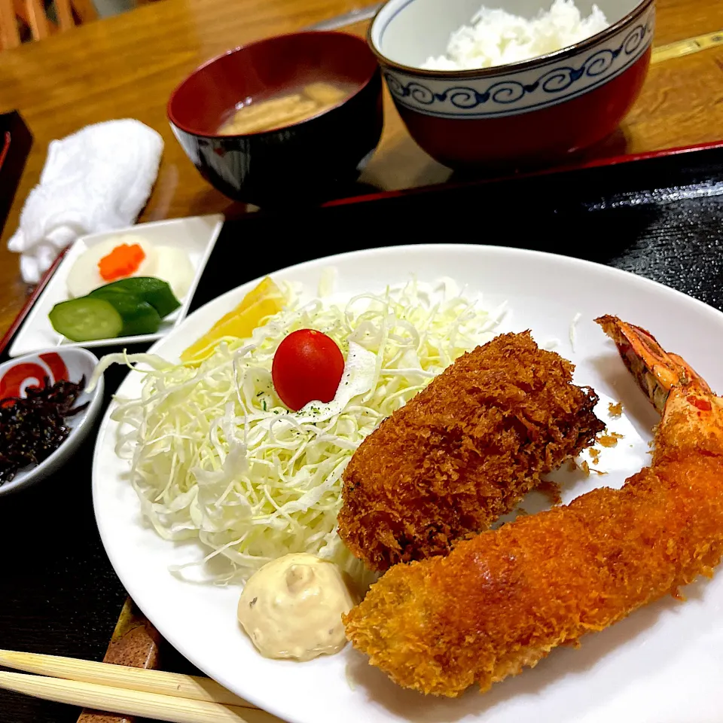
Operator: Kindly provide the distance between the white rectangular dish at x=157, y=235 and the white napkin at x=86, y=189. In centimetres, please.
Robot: About 5.8 centimetres.
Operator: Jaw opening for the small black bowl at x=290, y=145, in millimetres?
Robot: Something like 98 millimetres.
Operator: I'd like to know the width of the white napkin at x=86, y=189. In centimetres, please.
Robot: Probably around 5.9 centimetres.
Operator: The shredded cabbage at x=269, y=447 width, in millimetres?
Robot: 104 millimetres, roughly.
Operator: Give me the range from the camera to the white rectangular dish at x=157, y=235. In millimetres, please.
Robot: That's 476 millimetres.
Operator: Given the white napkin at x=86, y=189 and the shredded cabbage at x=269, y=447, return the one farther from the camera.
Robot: The white napkin is further.
